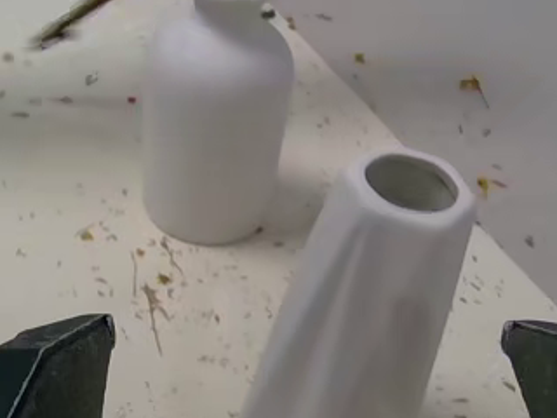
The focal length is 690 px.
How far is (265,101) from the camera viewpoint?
34.0cm

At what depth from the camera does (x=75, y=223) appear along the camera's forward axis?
38.3 cm

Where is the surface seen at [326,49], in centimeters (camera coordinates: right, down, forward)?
(4.0, -13.4, 59.7)

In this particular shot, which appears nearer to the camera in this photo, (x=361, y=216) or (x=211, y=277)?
(x=361, y=216)

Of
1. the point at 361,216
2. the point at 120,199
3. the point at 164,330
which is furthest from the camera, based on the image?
the point at 120,199

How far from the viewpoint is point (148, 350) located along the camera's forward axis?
0.325 m

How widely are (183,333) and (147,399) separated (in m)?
0.043

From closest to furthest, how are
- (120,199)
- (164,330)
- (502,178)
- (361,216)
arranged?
(361,216) → (164,330) → (120,199) → (502,178)

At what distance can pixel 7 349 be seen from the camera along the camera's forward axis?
7.7 cm

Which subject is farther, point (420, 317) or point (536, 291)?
point (536, 291)

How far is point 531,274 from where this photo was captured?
419 millimetres

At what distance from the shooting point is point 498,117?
1.850 feet

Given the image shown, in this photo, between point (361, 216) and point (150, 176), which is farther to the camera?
point (150, 176)

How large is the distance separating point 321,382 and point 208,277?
14.1 centimetres

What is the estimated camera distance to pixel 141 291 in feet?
1.157

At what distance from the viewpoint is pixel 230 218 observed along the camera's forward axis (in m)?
0.376

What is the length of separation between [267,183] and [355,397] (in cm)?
16.4

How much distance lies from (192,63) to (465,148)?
26.0 cm

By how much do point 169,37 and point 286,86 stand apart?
6.1 centimetres

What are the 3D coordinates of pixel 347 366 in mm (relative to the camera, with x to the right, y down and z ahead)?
(24, 54, 234)

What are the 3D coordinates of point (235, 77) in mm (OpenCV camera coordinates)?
(-20, -61, 326)

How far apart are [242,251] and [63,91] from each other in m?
0.187

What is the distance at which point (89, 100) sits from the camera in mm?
476
